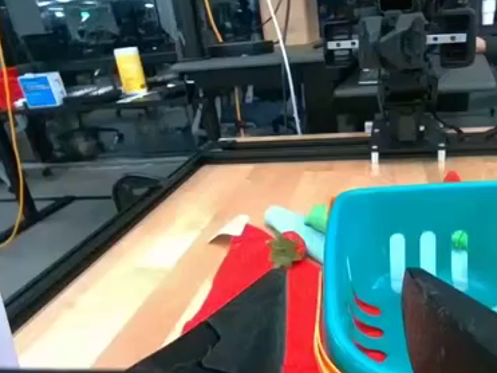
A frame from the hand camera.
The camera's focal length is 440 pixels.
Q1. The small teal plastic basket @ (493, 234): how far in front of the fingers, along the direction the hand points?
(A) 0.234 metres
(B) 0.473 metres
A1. A

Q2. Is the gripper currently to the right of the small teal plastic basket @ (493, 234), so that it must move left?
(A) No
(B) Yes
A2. A

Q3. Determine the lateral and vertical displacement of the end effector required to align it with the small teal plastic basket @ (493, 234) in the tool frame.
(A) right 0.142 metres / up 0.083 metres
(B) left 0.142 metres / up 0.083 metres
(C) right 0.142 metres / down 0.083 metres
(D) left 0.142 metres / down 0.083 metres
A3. C

